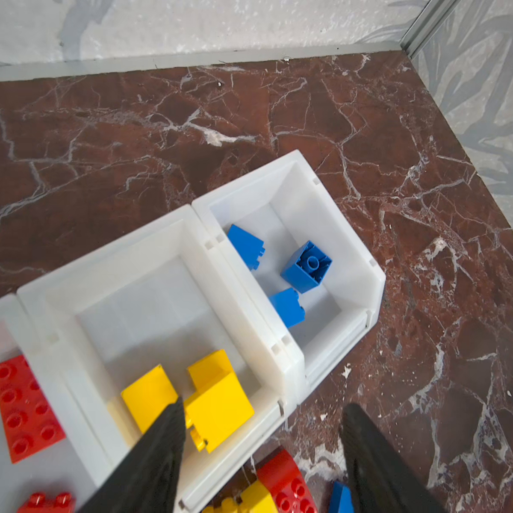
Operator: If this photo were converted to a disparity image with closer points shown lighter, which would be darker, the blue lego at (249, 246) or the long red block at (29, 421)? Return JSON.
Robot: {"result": "the blue lego"}
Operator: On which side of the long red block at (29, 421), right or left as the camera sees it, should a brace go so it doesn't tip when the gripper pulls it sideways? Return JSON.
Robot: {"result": "right"}
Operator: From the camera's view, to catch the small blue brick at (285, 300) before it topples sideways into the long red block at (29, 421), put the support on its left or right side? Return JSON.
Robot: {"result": "left"}
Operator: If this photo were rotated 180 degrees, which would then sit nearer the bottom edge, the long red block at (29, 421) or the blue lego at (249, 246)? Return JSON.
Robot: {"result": "the blue lego"}
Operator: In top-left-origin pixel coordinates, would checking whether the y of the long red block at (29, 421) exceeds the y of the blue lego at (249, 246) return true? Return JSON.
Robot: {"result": "yes"}
